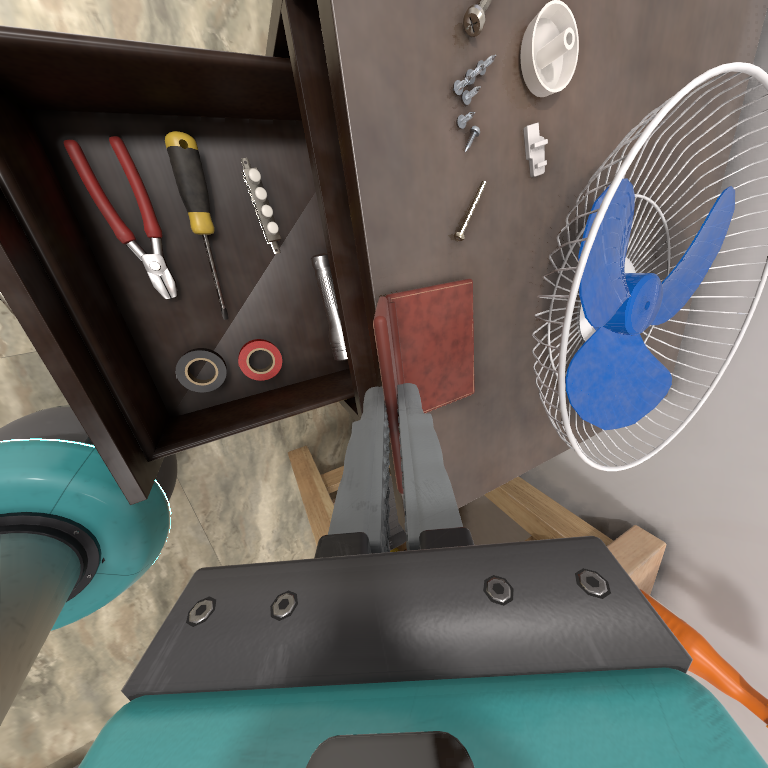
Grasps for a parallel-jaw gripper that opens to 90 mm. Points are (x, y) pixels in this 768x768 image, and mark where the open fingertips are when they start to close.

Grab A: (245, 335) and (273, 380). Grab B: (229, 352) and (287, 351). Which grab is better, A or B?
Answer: B

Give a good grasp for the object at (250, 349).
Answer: [[232, 366], [286, 351]]

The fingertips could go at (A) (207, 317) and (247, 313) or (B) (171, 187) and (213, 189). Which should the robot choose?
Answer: B

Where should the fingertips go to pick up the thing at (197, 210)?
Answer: [[167, 214], [230, 206]]

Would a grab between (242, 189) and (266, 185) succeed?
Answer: Yes

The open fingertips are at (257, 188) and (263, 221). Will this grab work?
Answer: No

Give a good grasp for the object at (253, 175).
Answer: [[247, 210], [276, 204]]

